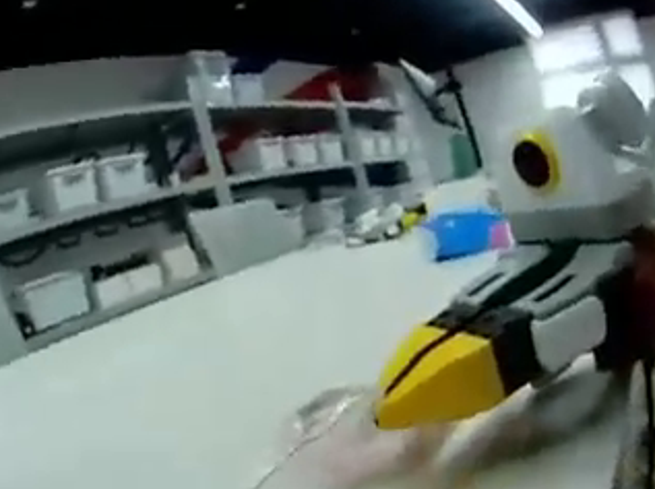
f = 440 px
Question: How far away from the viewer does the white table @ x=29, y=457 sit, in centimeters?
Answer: about 27.2 centimeters

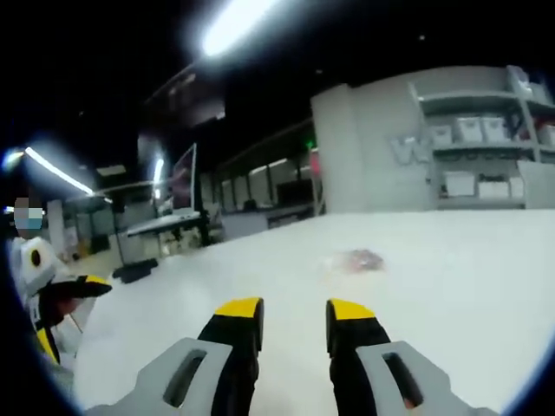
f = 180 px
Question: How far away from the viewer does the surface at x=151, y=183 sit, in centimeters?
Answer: about 356.1 centimeters

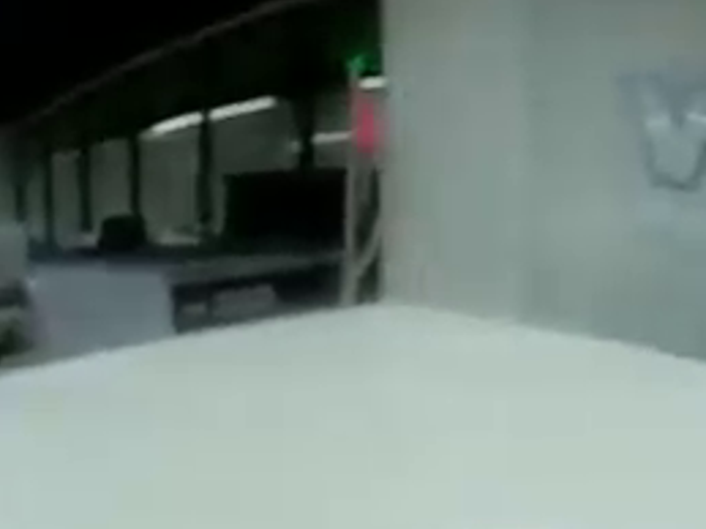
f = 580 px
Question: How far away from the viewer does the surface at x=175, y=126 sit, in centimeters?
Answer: about 396.8 centimeters

